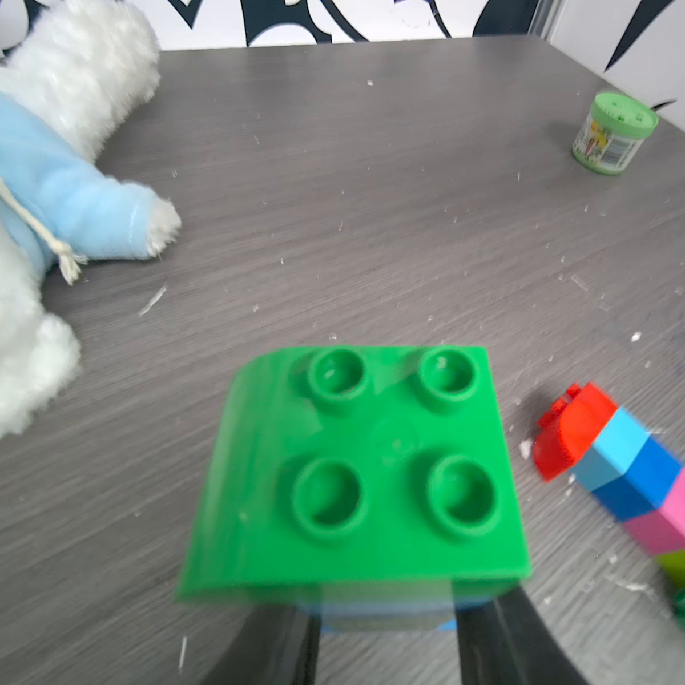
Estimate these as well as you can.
How long is the blue brick at pixel (x=609, y=458), as best you can tell in inches? Format: JSON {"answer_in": 1.7}
What's the distance from my viewpoint to the blue brick at pixel (x=609, y=458) in inches? Format: JSON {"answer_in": 7.5}
